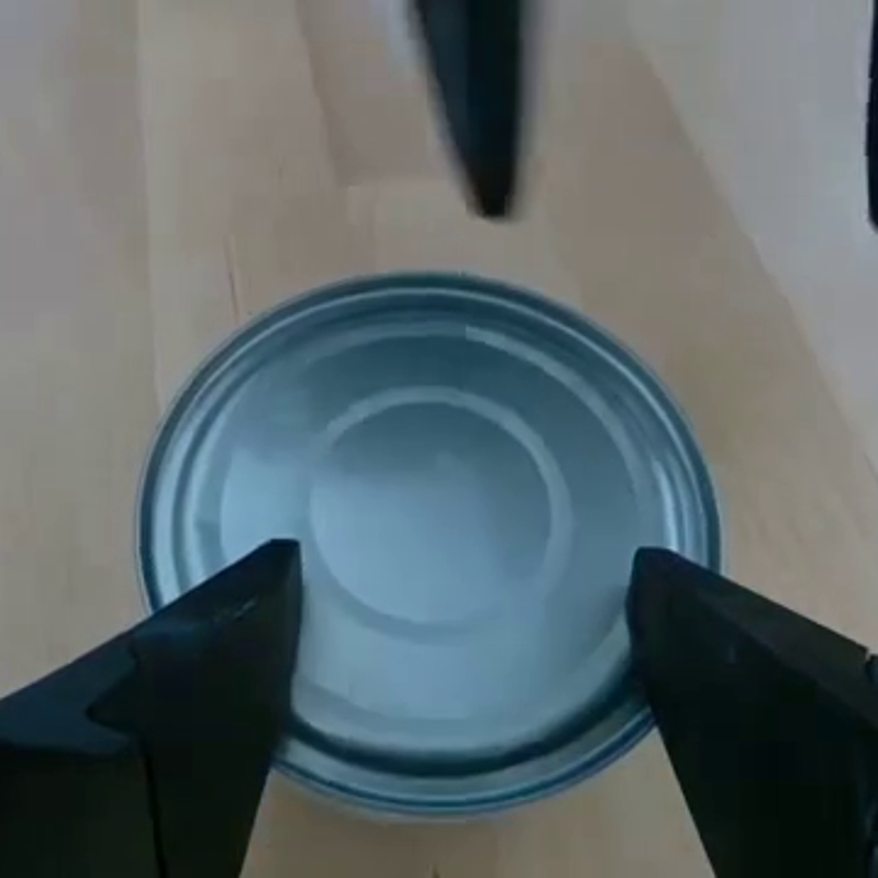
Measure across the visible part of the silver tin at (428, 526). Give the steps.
True size ≈ 8.3 cm
Edges: (265, 315), (611, 762)
Size in pixels = √((611 − 265)² + (762 − 315)²) = 565 px
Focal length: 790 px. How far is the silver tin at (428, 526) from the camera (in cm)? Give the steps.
Depth = focal length × true size / size in pixels = 790 × 8.3 / 565 = 11.6 cm
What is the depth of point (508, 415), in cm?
12.5
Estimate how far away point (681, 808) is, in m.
0.124
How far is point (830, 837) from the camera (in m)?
0.066
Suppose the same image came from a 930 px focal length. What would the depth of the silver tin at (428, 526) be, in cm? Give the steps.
Depth = focal length × true size / size in pixels = 930 × 8.3 / 565 = 13.7 cm
